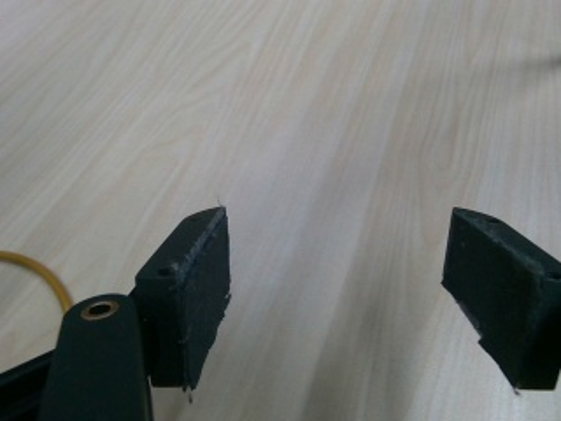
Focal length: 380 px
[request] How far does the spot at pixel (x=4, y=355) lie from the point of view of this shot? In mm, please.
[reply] 194 millimetres
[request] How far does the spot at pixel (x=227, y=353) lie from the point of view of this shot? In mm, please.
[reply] 178 millimetres
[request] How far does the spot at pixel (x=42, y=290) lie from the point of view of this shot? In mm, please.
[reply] 210 millimetres
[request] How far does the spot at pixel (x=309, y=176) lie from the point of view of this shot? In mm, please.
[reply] 228 millimetres
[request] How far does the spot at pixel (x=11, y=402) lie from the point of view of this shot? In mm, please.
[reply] 65 millimetres
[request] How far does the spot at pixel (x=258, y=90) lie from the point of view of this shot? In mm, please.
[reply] 277 millimetres
